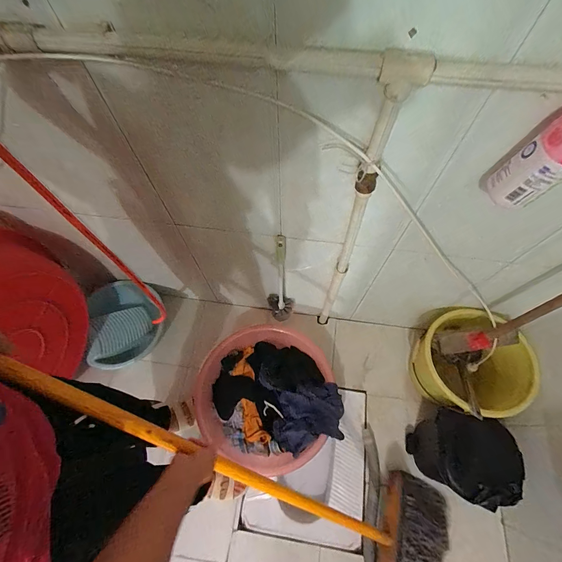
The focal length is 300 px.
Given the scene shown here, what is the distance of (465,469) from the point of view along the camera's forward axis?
87.4 cm

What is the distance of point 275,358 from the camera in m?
1.228

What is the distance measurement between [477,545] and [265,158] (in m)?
1.417

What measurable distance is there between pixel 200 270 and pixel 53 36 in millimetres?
817

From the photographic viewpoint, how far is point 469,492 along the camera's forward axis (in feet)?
2.765

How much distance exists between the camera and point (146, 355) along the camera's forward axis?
1302mm

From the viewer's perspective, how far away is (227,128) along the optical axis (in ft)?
1.936

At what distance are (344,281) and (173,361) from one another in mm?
834

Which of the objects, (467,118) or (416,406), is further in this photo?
(416,406)

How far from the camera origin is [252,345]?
1258mm

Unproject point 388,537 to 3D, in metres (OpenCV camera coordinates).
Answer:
(0.323, 0.772, 0.899)

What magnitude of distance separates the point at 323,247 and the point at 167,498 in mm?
640

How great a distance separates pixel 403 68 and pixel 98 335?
1358mm

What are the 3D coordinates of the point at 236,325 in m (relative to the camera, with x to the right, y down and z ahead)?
(-0.209, 0.209, 1.388)

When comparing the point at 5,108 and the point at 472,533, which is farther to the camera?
the point at 472,533

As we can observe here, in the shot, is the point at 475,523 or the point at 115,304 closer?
the point at 475,523

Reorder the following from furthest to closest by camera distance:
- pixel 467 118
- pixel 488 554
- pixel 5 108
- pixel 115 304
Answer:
pixel 115 304 > pixel 488 554 > pixel 5 108 > pixel 467 118

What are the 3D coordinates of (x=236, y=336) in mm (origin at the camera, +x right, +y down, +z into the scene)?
(-179, 224, 1211)

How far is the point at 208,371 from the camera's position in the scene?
4.024ft

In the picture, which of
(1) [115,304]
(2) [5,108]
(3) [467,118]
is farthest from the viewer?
(1) [115,304]

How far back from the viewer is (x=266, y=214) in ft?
2.480

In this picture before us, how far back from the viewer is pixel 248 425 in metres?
1.124

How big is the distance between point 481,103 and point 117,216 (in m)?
0.909
